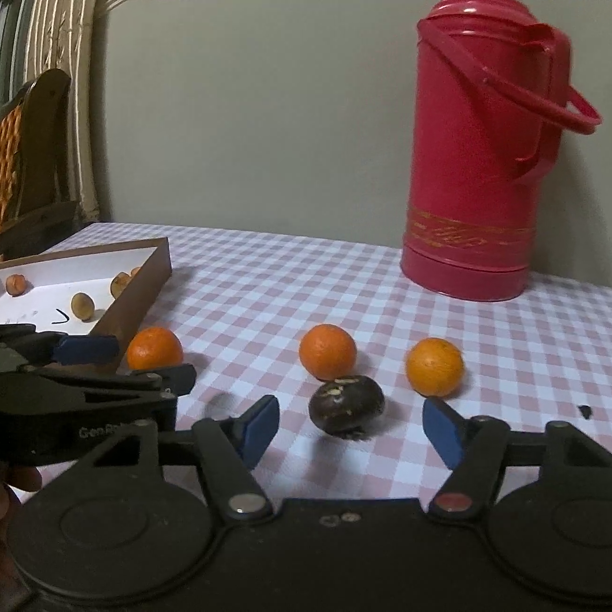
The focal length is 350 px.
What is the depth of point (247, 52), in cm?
40.9
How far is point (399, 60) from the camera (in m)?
0.367
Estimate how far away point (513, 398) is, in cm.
21.7
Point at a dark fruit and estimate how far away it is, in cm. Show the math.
Position in the image: (346, 407)
Opposite edges: (311, 420), (379, 386)
Apparent size = sqrt((379 - 311)^2 + (420 - 386)^2) = 76 px
Physical size ≈ 4.1 cm
Distance from the camera = focal length * physical size / apparent size = 350 * 4.1 / 76 = 18.9 cm
